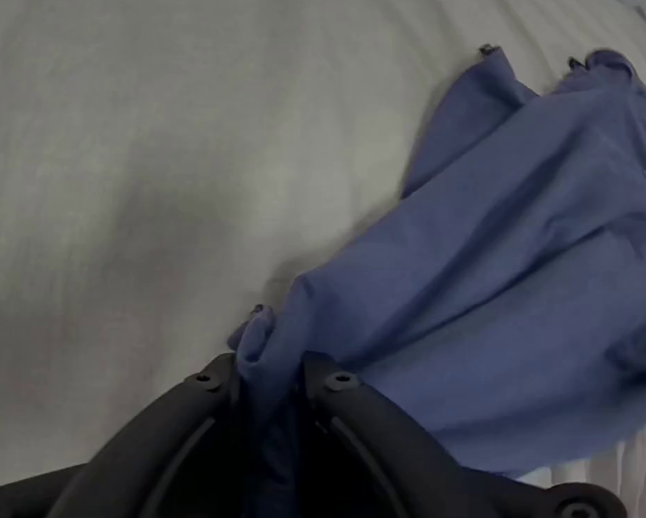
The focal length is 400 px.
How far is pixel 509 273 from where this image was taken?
0.164 m

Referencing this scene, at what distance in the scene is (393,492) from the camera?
0.203 ft

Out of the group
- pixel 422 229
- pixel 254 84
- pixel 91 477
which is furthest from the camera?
pixel 254 84

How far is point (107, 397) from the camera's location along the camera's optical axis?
0.111 meters

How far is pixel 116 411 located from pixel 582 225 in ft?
0.730

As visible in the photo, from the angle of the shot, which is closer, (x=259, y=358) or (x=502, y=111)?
(x=259, y=358)

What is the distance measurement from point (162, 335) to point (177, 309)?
0.011 meters

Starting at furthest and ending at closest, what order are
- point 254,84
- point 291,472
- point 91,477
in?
point 254,84
point 291,472
point 91,477

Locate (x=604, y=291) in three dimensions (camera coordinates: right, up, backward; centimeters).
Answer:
(14.4, -2.3, -17.5)

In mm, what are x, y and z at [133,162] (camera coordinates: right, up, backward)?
(-75, 37, -143)

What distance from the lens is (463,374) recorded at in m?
0.139

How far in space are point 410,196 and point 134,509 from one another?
0.148m

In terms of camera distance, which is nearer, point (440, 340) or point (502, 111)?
point (440, 340)

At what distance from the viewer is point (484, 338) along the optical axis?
0.145 m

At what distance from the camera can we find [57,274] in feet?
0.387

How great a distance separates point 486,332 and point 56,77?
0.218 m

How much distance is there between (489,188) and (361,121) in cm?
7.1

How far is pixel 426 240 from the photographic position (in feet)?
0.510

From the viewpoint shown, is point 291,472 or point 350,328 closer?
point 291,472

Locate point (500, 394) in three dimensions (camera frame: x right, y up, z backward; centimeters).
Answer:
(7.0, -5.5, -14.5)

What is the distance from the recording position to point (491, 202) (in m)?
0.174

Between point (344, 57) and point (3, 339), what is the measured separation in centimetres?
21.7

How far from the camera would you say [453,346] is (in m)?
0.140
